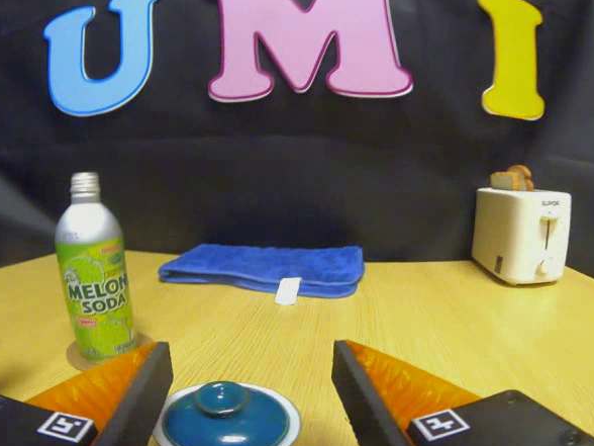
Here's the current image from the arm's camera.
How far does the camera sit from the point at (206,238)?
(A) 1675 mm
(B) 1076 mm
(C) 691 mm
(C)
How far does the camera sit from the point at (430,229)?
(A) 643 mm
(B) 325 mm
(C) 164 mm
(A)
How far does the camera sit from the point at (384,423)?
(A) 79 mm
(B) 161 mm
(C) 328 mm
(A)
